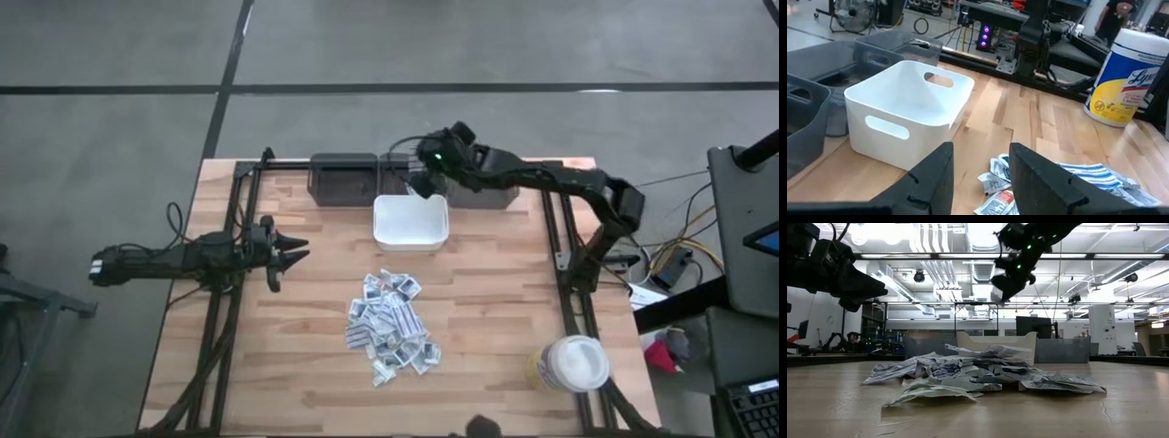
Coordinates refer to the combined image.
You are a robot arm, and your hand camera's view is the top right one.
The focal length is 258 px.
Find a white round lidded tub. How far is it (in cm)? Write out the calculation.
Position in the image: (1123, 74)
Edge pixels: (1101, 123), (1148, 34)
Size in pixels = sqrt((1148 - 1101)^2 + (123 - 34)^2) = 101 px
True size ≈ 20.6 cm
Depth = focal length * true size / size in pixels = 258 * 20.6 / 101 = 52.6 cm
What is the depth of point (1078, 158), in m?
0.45
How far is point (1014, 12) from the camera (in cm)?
108.6
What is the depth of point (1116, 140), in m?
0.54
